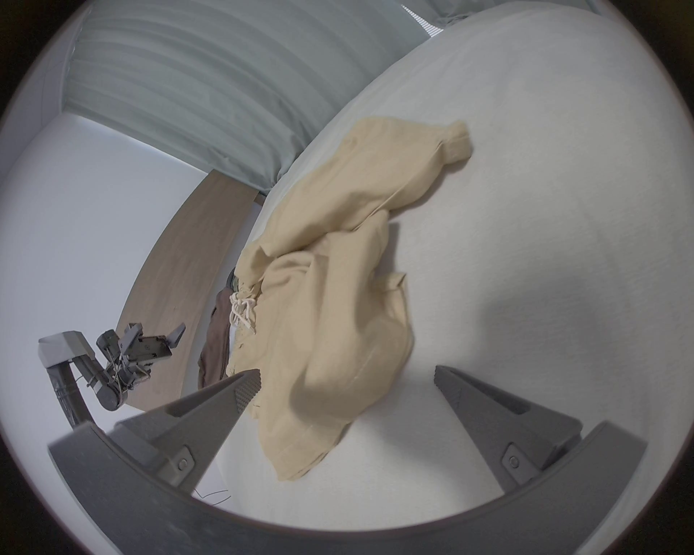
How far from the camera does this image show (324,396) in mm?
91

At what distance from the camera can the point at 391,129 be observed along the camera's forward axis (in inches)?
6.32

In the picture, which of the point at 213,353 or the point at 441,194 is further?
the point at 213,353

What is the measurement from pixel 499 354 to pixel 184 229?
1.293 m

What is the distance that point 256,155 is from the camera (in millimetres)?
1015

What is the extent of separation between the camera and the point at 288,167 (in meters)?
1.087

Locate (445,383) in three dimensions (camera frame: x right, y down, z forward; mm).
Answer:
(42, 45, 68)

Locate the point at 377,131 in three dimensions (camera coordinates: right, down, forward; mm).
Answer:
(37, -178, 190)

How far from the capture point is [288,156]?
103.1 centimetres

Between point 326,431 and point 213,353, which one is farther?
point 213,353

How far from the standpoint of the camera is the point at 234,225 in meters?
1.048

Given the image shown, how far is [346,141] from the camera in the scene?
0.245 m

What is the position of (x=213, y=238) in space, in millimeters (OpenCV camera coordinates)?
(-773, -230, 942)

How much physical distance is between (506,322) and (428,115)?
0.730ft

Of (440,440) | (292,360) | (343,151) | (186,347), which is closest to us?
(440,440)

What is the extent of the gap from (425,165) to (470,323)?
0.322ft

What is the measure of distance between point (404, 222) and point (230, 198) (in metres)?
1.350

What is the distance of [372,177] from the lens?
0.124 m

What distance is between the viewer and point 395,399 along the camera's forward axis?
87 millimetres

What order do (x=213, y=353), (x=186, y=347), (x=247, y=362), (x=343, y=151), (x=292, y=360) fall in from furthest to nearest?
(x=186, y=347), (x=213, y=353), (x=247, y=362), (x=343, y=151), (x=292, y=360)

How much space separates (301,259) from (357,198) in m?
0.094

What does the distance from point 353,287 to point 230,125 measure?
4.485 ft

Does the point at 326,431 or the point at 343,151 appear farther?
the point at 343,151
